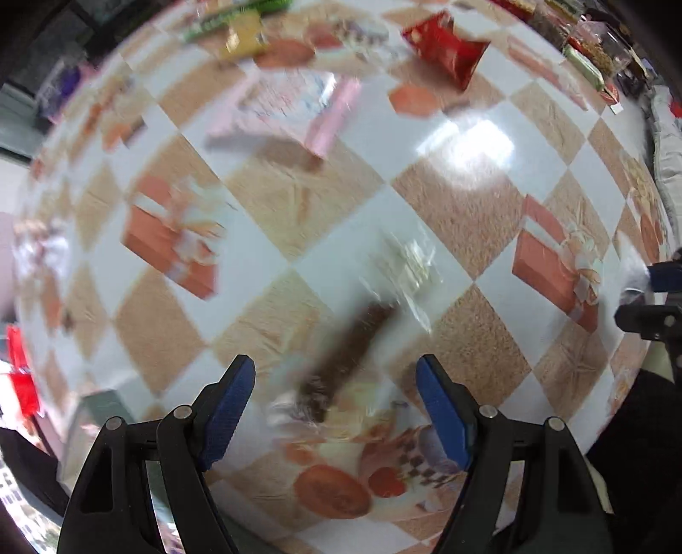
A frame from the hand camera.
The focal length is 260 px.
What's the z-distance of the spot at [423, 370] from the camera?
10.3 cm.
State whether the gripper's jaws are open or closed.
open
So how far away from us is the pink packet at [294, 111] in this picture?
12.2 cm.
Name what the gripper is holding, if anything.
nothing
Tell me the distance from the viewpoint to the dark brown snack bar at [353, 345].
11.8 cm.
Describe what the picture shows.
A gripper with blue-padded fingers reaches over a table with a checkered, picture-printed surface, where a dark brown bar in a clear wrapper lies near pink, red and yellow packets.
